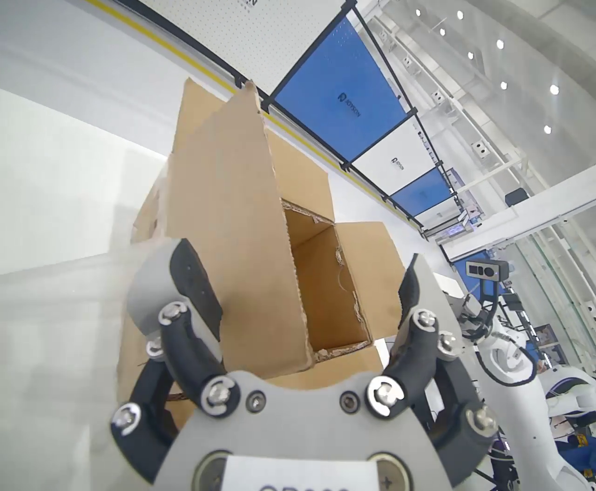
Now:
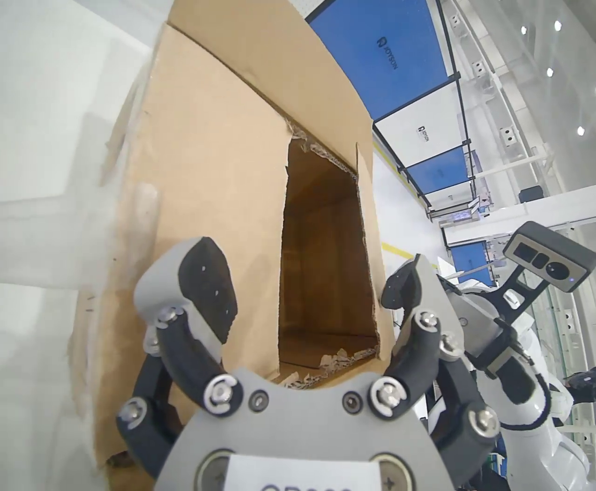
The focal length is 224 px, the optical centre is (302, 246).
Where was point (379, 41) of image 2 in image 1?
[339, 96]
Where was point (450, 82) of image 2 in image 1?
[409, 117]
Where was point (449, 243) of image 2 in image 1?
[450, 259]
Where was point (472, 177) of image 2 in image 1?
[454, 193]
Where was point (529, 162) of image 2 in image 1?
[506, 168]
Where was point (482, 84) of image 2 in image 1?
[444, 110]
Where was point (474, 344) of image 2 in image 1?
hidden
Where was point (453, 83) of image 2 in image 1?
[413, 117]
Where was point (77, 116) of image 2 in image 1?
[109, 207]
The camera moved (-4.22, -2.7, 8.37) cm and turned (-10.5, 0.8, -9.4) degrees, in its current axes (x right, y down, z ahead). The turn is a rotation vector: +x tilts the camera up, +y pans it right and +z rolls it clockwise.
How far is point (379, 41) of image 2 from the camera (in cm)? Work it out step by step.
Same point in image 1: (339, 96)
Lens distortion: too large to triangulate
Depth by eye: about 201.0 cm
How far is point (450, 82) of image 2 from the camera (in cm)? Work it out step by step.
Same point in image 1: (409, 117)
Lens distortion: too large to triangulate
Depth by eye: about 241.7 cm
